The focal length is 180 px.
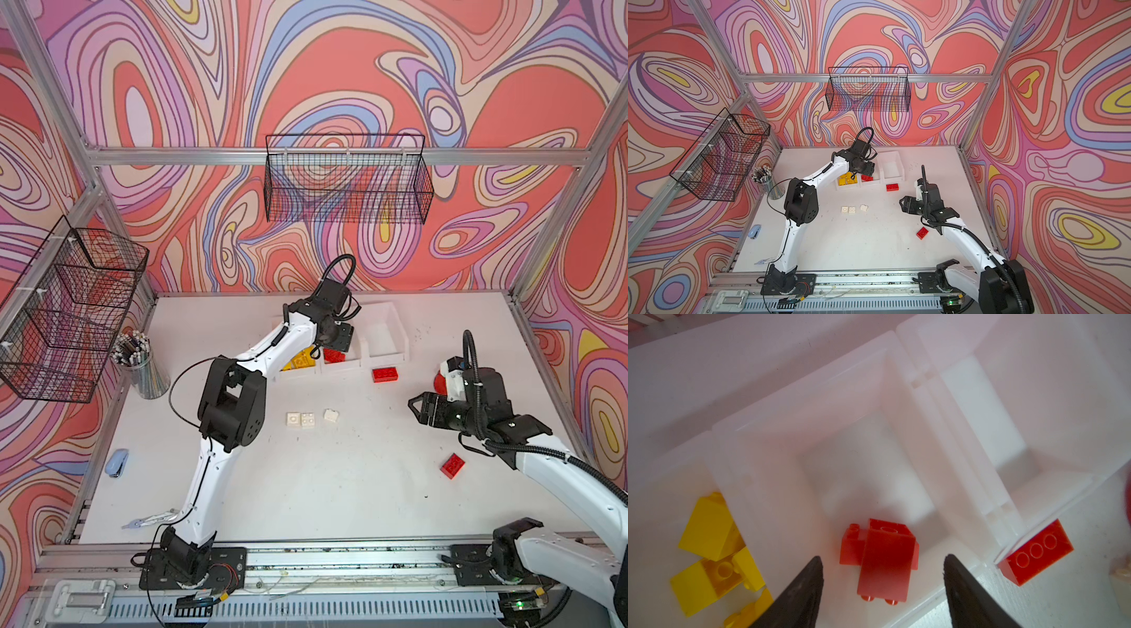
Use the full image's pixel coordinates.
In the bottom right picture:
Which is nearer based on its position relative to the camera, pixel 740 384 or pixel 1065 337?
pixel 1065 337

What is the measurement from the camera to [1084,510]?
194 mm

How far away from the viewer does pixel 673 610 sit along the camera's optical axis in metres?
0.134

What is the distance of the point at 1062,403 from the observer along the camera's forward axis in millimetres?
146

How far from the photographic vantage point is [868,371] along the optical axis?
11.5 centimetres

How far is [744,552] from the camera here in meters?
0.138

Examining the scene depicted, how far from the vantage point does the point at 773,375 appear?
184mm

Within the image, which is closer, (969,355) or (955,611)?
(955,611)

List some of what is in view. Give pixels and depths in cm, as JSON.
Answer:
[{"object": "red sloped plastic brick", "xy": [883, 558], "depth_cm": 11.6}]

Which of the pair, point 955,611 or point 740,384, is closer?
point 955,611

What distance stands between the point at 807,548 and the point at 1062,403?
0.729 feet

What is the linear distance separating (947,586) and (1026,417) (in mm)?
176

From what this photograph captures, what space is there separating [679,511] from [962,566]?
19.6cm

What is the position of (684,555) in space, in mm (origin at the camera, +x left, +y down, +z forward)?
(173, 73, 155)

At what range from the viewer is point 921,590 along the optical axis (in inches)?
5.55

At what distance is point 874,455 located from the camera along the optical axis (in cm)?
18.0

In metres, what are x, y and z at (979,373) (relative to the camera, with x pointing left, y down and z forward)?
(-0.108, -0.097, 0.194)

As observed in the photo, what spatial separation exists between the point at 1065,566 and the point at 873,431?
0.245 m
